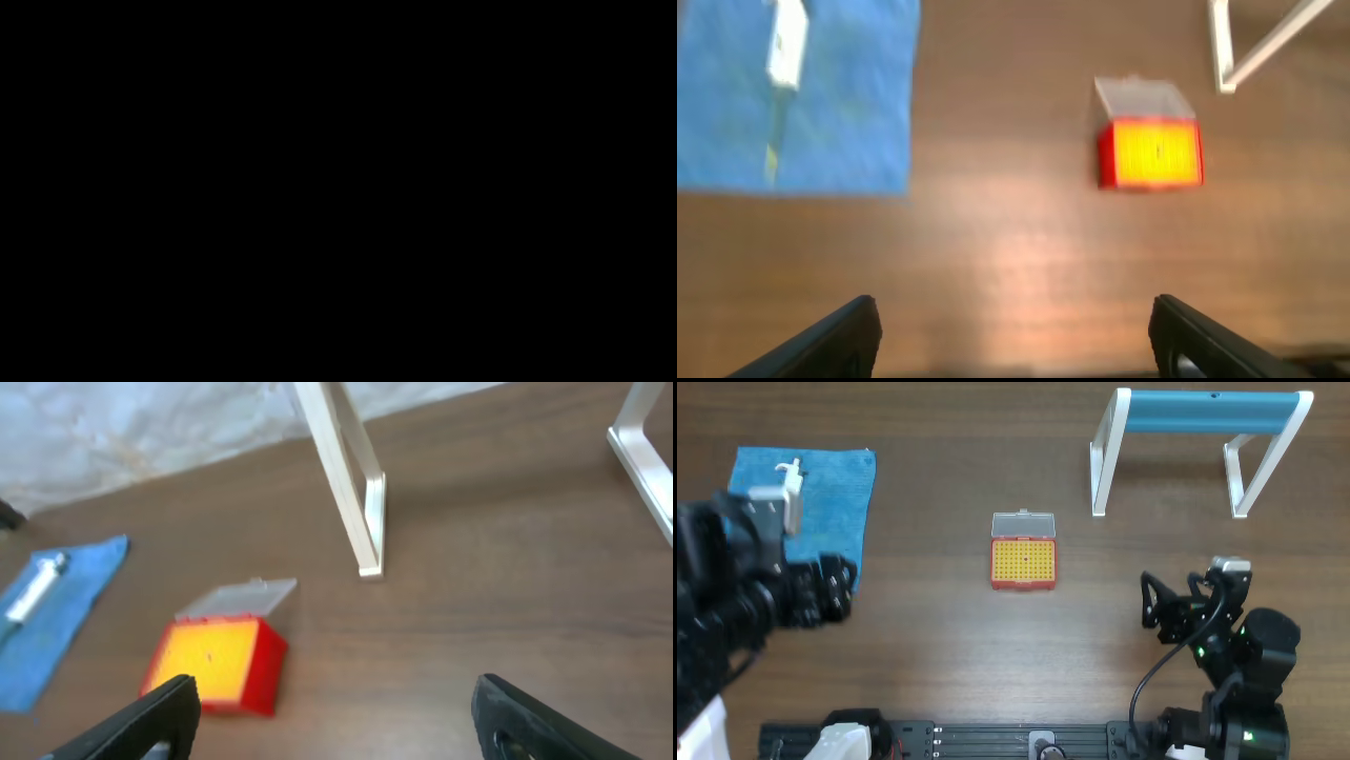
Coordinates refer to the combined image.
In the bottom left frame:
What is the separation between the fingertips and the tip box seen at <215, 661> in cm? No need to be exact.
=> approx 26 cm
